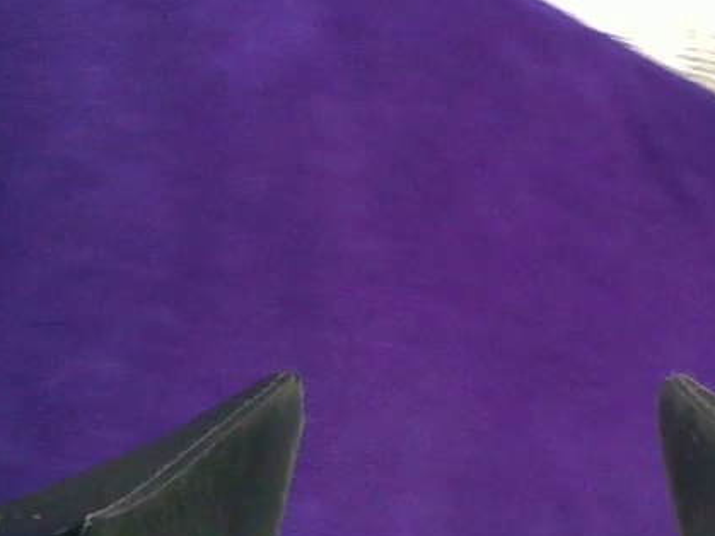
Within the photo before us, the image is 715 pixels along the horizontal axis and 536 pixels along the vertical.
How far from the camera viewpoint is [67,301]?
275 mm

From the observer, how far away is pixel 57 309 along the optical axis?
10.79 inches

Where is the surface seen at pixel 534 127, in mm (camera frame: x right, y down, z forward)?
(81, -64, 326)

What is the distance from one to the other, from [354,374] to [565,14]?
190 millimetres

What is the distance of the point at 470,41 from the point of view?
0.32 m

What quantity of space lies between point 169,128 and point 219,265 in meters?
0.05

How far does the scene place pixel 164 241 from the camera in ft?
0.92

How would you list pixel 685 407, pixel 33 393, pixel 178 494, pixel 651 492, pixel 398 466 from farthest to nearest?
pixel 651 492 > pixel 398 466 > pixel 33 393 > pixel 685 407 > pixel 178 494

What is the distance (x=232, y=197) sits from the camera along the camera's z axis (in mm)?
288

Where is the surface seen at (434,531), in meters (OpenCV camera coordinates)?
(0.033, 0.113, 0.310)

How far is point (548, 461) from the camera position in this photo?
1.069 ft

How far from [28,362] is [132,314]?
1.42 inches

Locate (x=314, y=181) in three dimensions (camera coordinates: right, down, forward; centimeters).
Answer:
(-1.5, -3.4, 29.8)

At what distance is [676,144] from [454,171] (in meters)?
0.12

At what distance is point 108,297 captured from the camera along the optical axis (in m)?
0.28

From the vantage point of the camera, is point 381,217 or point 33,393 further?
point 381,217

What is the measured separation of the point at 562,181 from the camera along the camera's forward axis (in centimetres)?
32.9

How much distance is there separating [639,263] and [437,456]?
0.442 ft

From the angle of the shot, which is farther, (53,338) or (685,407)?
(53,338)

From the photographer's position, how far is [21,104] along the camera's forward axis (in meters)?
0.27

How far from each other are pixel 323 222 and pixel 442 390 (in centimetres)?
8.7

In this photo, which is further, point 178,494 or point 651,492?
point 651,492

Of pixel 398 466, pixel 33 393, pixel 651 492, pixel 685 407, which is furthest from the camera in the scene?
pixel 651 492
